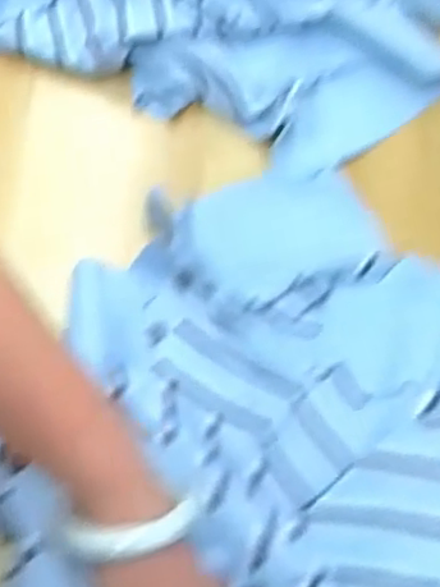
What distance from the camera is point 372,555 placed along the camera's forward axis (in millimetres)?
521

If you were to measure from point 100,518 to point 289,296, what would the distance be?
27.1cm

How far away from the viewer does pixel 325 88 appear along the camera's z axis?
67.2 centimetres

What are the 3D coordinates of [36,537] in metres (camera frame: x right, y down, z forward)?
(-0.096, 0.121, 0.426)

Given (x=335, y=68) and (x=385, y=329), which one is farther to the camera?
(x=335, y=68)

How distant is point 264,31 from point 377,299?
0.829 ft

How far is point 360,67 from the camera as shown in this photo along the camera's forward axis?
0.682 meters

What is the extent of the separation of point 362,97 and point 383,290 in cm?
17.7

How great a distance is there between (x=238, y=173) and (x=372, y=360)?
0.636 ft

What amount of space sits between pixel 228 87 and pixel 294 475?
12.03 inches

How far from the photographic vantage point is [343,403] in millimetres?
552

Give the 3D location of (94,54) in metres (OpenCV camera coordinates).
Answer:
(-0.106, -0.203, 0.642)

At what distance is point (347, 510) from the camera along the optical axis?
531 millimetres

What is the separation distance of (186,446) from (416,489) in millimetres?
140

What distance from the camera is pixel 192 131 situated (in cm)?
67.3

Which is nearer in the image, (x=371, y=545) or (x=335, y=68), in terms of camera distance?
(x=371, y=545)

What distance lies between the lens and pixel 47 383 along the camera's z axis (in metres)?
0.350

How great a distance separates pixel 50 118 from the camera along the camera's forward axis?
67.9cm

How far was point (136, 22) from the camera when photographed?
631 mm

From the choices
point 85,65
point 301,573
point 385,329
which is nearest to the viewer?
point 301,573

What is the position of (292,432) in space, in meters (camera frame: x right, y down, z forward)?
(0.043, 0.085, 0.552)

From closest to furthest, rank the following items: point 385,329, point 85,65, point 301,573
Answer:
point 301,573 < point 385,329 < point 85,65

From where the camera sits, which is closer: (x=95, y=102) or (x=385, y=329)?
(x=385, y=329)
